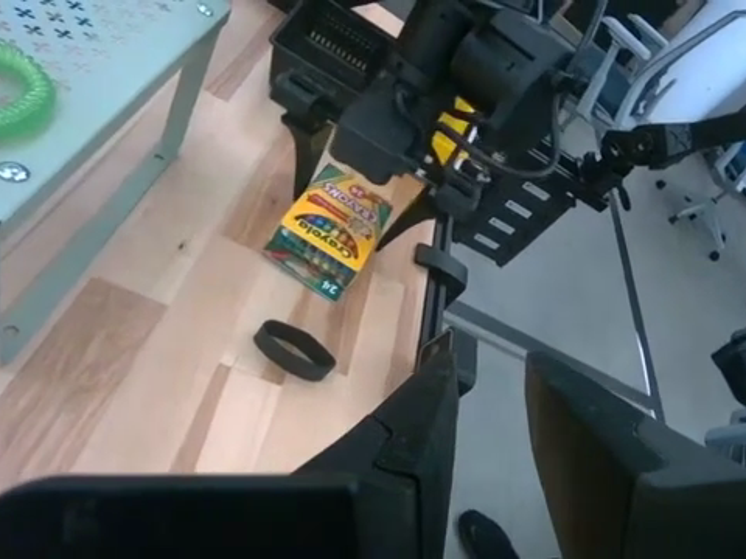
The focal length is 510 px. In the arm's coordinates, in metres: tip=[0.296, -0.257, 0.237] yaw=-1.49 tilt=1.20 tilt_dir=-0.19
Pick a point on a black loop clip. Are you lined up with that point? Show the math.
Black loop clip: at (310, 367)
Where the gripper would land if it went straight down: below the picture
Gap right in the picture ≈ 0.023 m
Gap up in the picture ≈ 0.138 m
Picture right, in the arm's axes = (cos(yaw), sin(yaw)) = (cos(-1.49), sin(-1.49)) = (0.081, -0.997)
Picture up, in the arm's axes = (-sin(yaw), cos(yaw)) = (0.997, 0.081)
Move = gap right × picture right + gap up × picture up = 0.023 × (0.081, -0.997) + 0.138 × (0.997, 0.081) = (0.139, -0.012) m
Target = tip + move = (0.296, -0.257) + (0.139, -0.012) = (0.435, -0.269) m
Distance to move = √(0.139² + (-0.012)²) = 0.140 m
Lined up (within 0.02 m)? 0.140 ≥ 0.02, so no
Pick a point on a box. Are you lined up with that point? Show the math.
Box: at (327, 235)
Where the gripper would land if it went straight down: below the picture
Gap right in the picture ≈ 0.007 m
Gap up in the picture ≈ 0.249 m
Picture right, in the arm's axes = (cos(yaw), sin(yaw)) = (cos(-1.49), sin(-1.49)) = (0.081, -0.997)
Picture up, in the arm's axes = (-sin(yaw), cos(yaw)) = (0.997, 0.081)
Move = gap right × picture right + gap up × picture up = 0.007 × (0.081, -0.997) + 0.249 × (0.997, 0.081) = (0.249, 0.013) m
Target = tip + move = (0.296, -0.257) + (0.249, 0.013) = (0.545, -0.244) m
Distance to move = √(0.249² + 0.013²) = 0.249 m
Lined up (within 0.02 m)? 0.249 ≥ 0.02, so no
